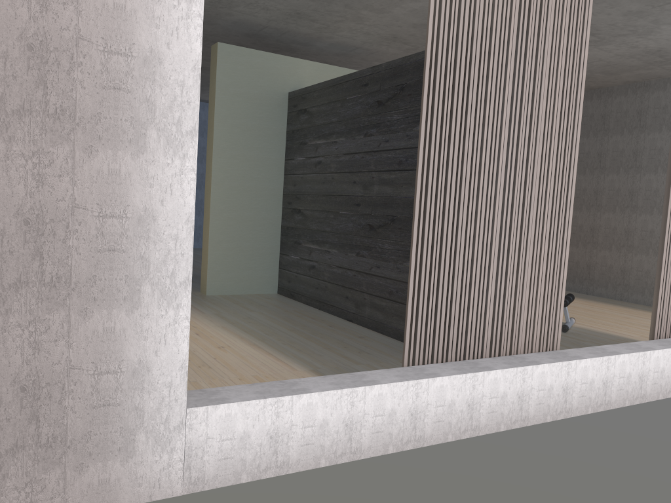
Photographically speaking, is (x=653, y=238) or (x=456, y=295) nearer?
(x=456, y=295)

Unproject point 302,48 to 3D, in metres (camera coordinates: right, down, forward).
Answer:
(-0.38, -2.34, 6.71)

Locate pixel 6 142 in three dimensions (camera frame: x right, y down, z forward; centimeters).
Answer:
(-94, -31, 165)

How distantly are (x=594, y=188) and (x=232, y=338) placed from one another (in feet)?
18.9

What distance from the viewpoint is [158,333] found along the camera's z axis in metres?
1.93

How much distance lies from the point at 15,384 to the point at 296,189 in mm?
4364

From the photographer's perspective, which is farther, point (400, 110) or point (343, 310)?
point (343, 310)

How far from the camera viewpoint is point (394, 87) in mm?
4497

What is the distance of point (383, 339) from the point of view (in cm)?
441

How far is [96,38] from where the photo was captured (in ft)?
5.72

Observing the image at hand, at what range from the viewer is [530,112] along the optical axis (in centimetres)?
304

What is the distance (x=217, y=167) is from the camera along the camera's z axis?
5.82 m

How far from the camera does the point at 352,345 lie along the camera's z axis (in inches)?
164

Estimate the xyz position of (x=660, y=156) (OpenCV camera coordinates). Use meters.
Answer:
(3.93, -1.15, 7.04)

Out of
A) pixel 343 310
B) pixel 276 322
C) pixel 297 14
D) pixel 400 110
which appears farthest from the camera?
pixel 297 14

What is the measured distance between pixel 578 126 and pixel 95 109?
253cm

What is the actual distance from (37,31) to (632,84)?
7.47m

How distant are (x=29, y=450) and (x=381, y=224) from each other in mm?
3246

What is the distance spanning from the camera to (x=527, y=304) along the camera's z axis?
10.4 feet

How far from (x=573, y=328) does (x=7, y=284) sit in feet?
16.0

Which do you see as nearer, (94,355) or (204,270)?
(94,355)

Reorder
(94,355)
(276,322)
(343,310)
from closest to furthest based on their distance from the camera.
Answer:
(94,355) → (276,322) → (343,310)

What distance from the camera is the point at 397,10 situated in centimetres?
522
